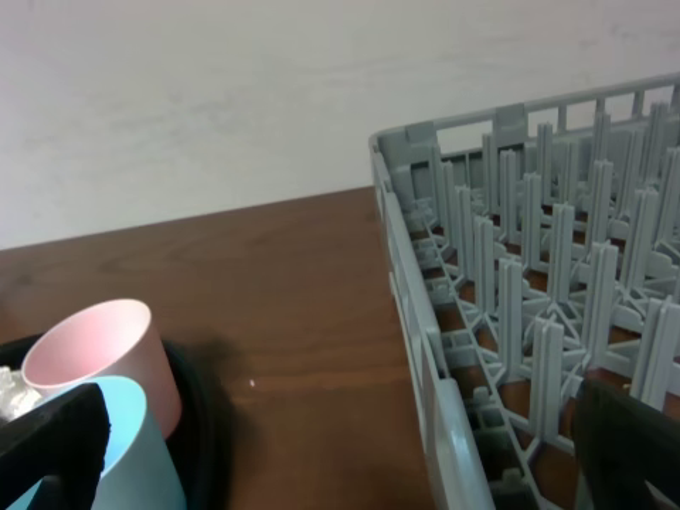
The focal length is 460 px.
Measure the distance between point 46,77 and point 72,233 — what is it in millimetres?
217

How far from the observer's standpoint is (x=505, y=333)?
28.3 cm

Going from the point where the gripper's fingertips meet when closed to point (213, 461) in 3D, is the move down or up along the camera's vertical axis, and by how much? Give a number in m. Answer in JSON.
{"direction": "down", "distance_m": 0.086}

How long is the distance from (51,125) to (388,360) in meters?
0.53

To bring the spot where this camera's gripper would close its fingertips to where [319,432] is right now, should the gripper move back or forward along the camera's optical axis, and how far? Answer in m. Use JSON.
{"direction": "forward", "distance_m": 0.201}

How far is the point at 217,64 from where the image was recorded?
54.0 centimetres

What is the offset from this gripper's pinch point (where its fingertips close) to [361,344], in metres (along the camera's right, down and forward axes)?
(0.018, 0.036, 0.264)

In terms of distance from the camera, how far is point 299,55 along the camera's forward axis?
0.53 m

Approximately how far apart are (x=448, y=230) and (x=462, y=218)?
0.251 ft

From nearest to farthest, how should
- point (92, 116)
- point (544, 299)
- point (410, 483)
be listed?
1. point (410, 483)
2. point (544, 299)
3. point (92, 116)

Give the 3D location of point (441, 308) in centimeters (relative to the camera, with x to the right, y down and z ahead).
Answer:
(7.9, 4.1, 36.1)

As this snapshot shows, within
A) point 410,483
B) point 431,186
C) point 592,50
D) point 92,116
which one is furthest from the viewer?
point 92,116

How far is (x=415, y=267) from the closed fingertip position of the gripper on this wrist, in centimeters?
16.8

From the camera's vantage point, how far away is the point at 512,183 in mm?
413

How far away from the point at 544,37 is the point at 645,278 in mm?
324

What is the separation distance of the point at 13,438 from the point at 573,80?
616 mm

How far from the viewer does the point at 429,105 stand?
21.93 inches

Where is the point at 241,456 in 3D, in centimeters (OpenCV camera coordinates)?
(-6.2, 12.8, 29.1)

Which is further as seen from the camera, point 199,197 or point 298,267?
point 199,197

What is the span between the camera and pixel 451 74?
1.766 ft

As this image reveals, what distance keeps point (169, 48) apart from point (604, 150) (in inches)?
18.96

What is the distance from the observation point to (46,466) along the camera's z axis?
0.08 metres

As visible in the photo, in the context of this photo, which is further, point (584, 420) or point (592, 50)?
point (592, 50)

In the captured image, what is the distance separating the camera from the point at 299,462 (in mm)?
280

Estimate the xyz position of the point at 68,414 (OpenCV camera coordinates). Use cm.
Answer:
(-4.8, 2.8, 8.1)

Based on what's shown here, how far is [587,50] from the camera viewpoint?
0.52 m
